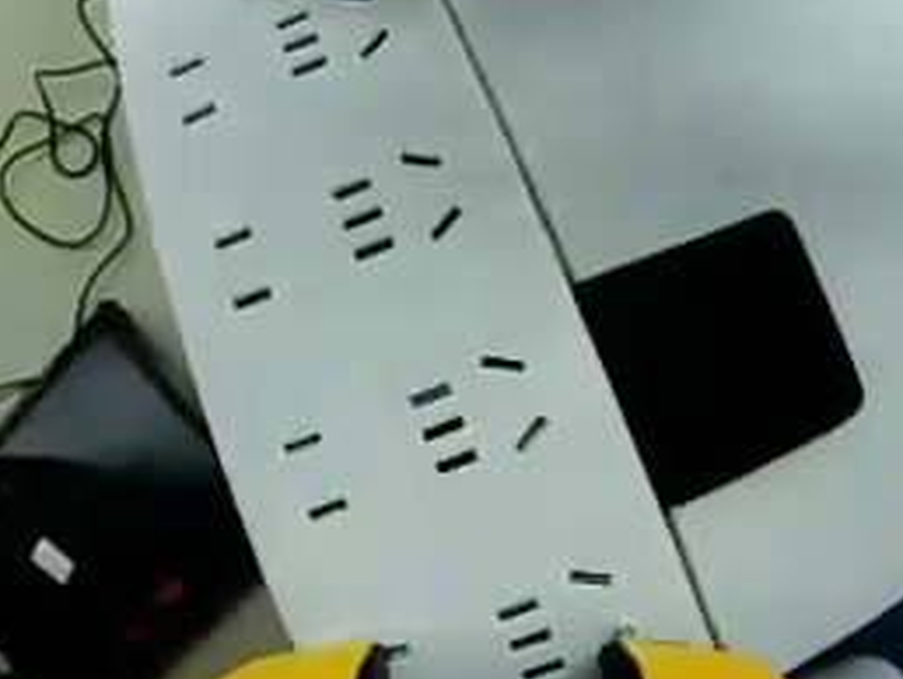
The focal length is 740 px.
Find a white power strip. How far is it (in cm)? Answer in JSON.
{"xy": [414, 418], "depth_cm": 13.0}
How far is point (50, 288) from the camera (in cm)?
86.7
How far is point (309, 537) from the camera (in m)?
0.126
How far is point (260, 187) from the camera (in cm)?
13.9
